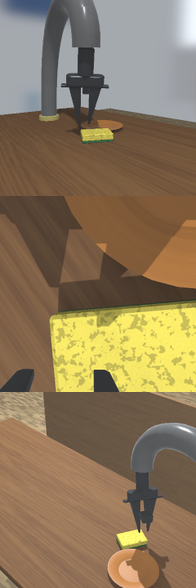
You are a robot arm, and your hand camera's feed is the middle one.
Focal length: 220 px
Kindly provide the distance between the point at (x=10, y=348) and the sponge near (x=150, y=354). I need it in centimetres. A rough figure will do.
8

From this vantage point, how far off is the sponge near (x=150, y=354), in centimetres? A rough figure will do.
11

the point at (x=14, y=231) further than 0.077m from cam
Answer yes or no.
yes

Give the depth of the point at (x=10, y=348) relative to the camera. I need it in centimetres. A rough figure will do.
13

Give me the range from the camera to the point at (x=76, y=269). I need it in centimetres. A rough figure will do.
13

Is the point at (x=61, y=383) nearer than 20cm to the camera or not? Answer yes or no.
yes

